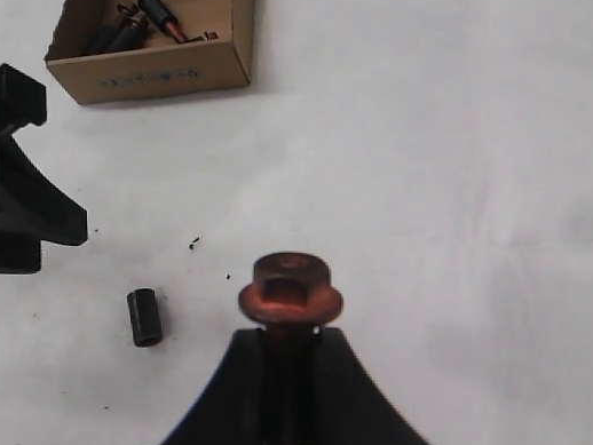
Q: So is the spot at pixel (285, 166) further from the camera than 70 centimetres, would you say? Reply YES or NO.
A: NO.
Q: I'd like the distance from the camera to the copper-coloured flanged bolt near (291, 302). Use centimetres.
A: ~10.0 centimetres.
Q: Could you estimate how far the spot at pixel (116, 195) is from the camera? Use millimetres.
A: ~412 millimetres.
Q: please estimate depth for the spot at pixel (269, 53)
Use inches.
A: ~17.5 inches.
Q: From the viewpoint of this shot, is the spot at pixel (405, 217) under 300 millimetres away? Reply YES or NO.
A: NO.
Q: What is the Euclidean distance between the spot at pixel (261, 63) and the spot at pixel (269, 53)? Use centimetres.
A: ~1.2 centimetres.
